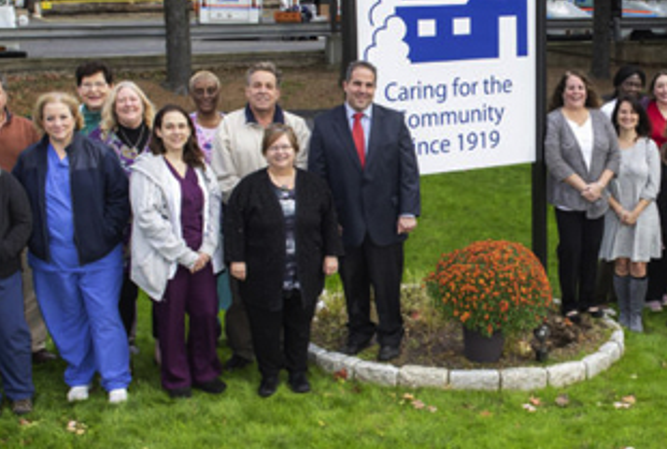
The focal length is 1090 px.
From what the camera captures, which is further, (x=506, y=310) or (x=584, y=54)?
(x=584, y=54)

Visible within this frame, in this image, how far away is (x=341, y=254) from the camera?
22.5 ft

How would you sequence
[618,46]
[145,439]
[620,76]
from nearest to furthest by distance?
1. [145,439]
2. [620,76]
3. [618,46]

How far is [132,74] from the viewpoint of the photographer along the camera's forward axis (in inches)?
964

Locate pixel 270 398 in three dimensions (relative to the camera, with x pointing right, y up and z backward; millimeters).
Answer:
(-374, -1052, -6746)

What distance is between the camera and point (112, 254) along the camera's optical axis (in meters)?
6.66

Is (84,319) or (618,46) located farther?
(618,46)

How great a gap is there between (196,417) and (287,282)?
93 centimetres

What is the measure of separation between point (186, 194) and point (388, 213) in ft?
4.35

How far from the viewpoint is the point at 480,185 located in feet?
43.7

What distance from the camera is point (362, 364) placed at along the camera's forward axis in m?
7.06

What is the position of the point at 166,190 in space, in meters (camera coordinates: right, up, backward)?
(-0.95, 0.20, -6.42)

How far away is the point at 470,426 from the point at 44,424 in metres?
2.39

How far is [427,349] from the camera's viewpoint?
741cm

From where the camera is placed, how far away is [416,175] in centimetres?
701

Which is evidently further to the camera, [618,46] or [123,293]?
[618,46]

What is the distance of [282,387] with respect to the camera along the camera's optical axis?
692 cm

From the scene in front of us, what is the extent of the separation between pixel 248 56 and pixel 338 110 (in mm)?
20896

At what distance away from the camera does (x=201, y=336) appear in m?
6.81

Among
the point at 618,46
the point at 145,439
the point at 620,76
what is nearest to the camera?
the point at 145,439

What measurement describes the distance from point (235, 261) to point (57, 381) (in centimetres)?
147

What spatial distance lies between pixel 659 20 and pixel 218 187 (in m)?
30.3

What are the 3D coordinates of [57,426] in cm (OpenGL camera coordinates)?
(-153, -112, -636)
